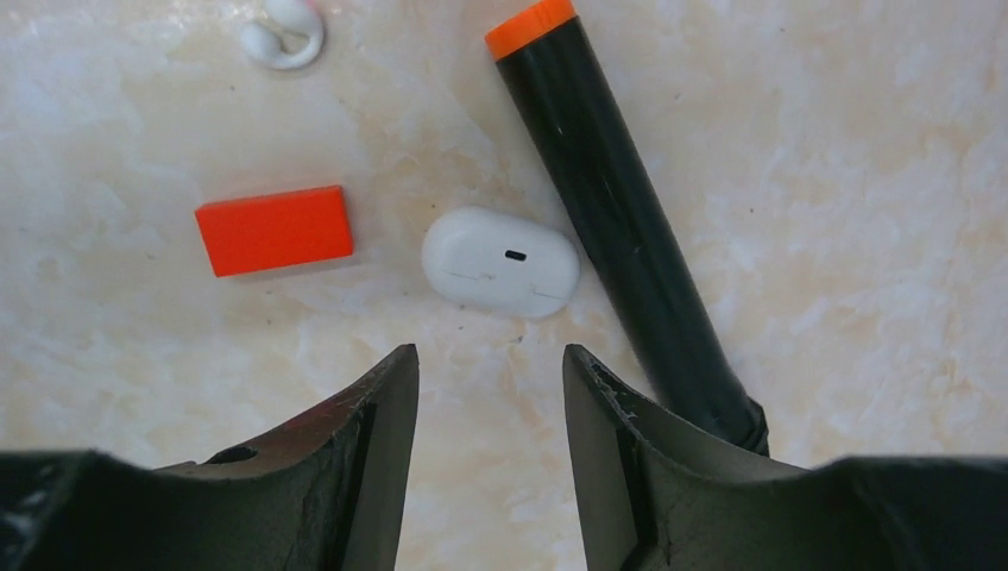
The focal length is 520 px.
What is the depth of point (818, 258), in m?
0.267
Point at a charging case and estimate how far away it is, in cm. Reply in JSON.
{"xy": [502, 264], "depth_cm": 19.9}
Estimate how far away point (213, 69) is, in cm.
17.6
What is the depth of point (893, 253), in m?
0.279
